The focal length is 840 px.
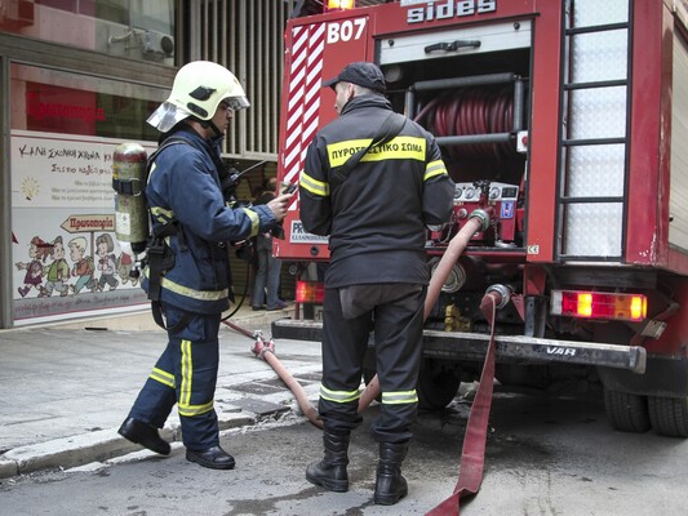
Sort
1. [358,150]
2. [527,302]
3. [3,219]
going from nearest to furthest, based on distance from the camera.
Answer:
1. [358,150]
2. [527,302]
3. [3,219]

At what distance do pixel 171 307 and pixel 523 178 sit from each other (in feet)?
7.86

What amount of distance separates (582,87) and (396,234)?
4.75 feet

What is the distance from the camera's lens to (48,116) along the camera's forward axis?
9.03 m

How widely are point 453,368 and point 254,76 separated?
6.83 meters

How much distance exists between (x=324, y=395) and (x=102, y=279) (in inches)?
240

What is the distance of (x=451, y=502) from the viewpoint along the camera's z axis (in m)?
3.84

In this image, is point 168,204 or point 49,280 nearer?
point 168,204

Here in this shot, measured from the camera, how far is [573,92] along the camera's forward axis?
4677 mm

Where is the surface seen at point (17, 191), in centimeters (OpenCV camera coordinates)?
(-336, -68, 870)

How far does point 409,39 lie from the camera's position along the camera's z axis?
534cm

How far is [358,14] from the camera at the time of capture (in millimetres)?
5491

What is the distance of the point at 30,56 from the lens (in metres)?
8.81

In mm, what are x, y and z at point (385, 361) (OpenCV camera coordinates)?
(202, 508, 4119)

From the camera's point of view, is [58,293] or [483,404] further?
[58,293]

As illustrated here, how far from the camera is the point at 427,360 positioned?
5830mm

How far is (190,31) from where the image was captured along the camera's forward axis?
417 inches

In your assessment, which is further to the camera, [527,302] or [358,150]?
[527,302]

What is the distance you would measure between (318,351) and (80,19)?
4.47m

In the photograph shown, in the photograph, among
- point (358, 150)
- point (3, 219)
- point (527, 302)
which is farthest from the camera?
point (3, 219)

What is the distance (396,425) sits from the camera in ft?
13.2

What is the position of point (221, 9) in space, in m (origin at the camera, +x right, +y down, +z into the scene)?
(-1.60, -3.23, 10.99)

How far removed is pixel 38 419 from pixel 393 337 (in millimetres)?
2438
